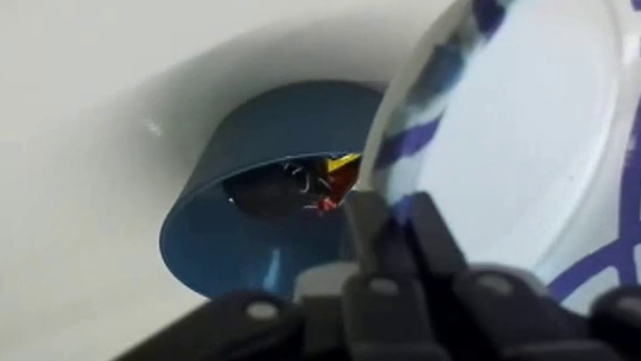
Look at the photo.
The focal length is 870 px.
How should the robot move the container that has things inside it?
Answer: Grip it firmly by its side or rim and keep the opening facing up so the contents don't spill.
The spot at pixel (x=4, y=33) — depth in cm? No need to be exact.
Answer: ~41 centimetres
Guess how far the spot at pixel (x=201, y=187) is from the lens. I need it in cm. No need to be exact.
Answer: ~43 centimetres
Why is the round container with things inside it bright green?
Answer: It isn't green; the container is blue.
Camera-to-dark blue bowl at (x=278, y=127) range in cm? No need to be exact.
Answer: ~44 centimetres
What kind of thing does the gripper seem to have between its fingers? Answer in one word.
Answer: Dish
